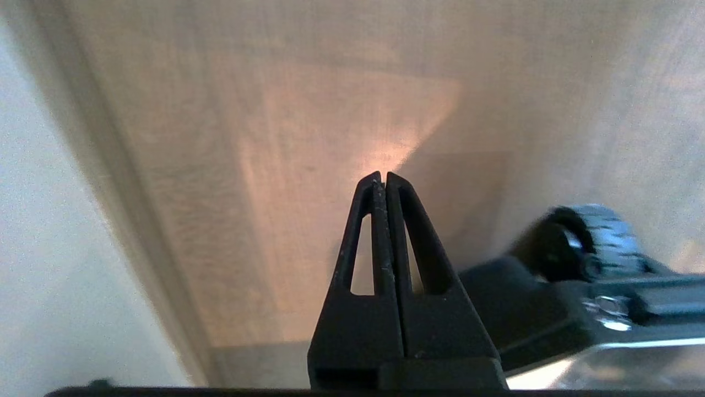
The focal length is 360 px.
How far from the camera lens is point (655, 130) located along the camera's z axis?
0.48 metres

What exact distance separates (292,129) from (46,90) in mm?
239

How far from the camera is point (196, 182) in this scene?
476 millimetres

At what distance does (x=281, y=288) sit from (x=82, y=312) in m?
0.28

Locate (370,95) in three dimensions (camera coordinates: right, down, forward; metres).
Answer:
(0.023, -0.132, 0.432)

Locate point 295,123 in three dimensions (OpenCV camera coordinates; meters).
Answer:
(-0.069, -0.101, 0.444)

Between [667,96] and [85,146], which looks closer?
[85,146]

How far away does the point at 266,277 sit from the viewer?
583 mm

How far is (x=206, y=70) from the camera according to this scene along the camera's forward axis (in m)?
0.40

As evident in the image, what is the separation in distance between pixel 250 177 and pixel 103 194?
16.5 cm

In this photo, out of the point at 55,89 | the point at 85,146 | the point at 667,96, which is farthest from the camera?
the point at 667,96

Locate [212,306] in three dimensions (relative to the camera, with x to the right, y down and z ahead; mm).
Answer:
(-237, 171, 610)

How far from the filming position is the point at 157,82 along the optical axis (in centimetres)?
40.1

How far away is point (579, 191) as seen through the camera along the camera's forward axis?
1.736 ft

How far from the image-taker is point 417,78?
424 millimetres

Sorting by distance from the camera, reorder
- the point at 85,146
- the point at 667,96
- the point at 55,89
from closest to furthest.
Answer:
the point at 55,89 → the point at 85,146 → the point at 667,96

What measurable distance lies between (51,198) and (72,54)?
14.6cm

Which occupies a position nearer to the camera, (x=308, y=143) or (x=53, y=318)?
(x=53, y=318)

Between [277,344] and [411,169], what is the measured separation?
43.1 centimetres

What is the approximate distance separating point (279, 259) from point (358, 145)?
8.85 inches

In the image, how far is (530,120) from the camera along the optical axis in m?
0.46

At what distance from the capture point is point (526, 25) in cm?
39.7
